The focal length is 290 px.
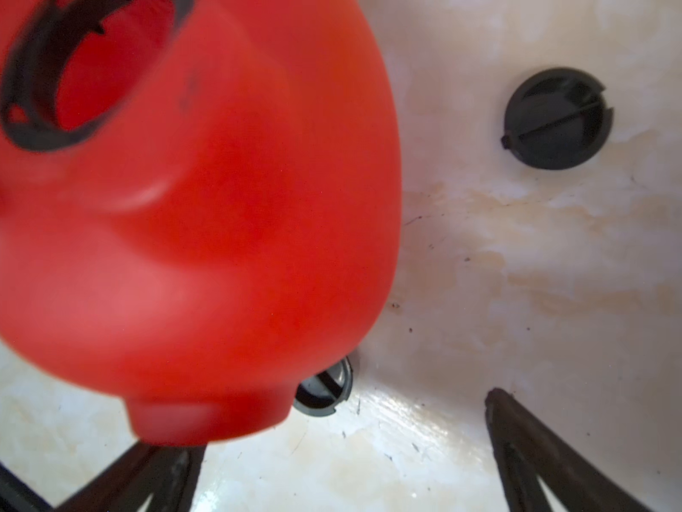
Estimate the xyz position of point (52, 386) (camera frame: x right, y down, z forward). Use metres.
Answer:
(-0.178, 0.075, 0.183)

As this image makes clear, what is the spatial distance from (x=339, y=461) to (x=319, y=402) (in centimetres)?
2.9

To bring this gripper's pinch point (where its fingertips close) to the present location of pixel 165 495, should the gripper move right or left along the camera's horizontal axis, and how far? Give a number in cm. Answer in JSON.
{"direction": "left", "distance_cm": 5.1}

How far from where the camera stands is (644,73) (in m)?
0.109

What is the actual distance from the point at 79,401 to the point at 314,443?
14.8 centimetres

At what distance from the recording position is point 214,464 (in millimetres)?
157

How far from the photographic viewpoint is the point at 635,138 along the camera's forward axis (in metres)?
0.111

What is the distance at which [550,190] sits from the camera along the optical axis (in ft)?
0.387

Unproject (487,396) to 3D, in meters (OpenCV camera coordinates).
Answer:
(0.064, 0.057, 0.126)

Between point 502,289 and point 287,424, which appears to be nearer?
point 502,289

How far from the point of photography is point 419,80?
129mm

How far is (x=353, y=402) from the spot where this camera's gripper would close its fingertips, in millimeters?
46

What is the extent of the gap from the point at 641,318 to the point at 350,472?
5.47 inches

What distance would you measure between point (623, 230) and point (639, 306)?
0.029 meters

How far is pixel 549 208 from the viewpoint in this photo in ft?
0.388

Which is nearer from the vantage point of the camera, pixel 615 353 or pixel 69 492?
pixel 615 353

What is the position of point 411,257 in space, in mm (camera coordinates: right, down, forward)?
(32, 0, 131)

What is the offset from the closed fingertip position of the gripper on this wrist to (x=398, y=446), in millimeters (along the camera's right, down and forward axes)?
(24, 35, 38)

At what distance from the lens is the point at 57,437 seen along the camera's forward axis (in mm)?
182

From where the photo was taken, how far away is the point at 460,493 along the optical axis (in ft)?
0.423

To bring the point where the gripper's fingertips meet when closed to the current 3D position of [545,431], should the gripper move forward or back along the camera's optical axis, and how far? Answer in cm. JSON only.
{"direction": "back", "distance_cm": 2.3}

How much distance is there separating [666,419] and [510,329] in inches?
2.45

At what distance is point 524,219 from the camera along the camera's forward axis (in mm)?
121

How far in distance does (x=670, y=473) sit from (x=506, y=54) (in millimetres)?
169
